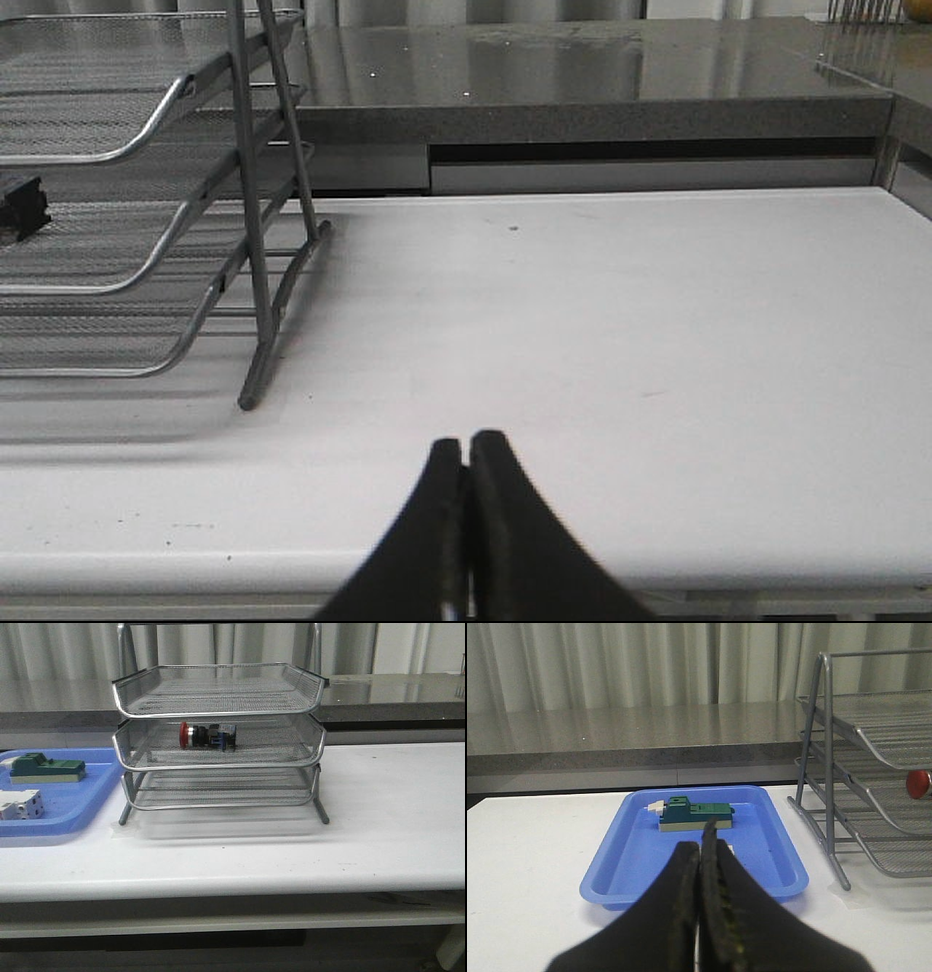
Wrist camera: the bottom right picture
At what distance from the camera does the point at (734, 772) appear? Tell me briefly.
That's 74.6 cm.
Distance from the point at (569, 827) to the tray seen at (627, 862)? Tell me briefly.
Around 17.3 cm, point to point.
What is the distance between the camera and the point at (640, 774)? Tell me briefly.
It's 74.8 cm away.
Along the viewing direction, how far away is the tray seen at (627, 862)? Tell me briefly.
49.5 cm or so.
